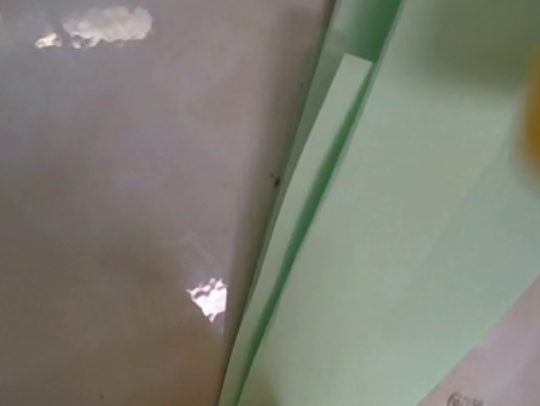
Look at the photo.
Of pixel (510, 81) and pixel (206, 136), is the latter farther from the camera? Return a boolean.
false

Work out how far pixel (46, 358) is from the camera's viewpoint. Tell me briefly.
About 7.0 centimeters from the camera.

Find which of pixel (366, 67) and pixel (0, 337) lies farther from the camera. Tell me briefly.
That would be pixel (366, 67).

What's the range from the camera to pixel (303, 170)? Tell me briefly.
8.5 centimeters.

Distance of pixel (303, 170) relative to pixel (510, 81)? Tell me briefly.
Somewhere around 4.5 centimeters.

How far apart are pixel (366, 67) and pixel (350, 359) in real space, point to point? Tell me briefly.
approx 4.5 centimeters

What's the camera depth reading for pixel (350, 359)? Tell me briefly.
Pixel (350, 359) sits about 10.0 centimeters away.

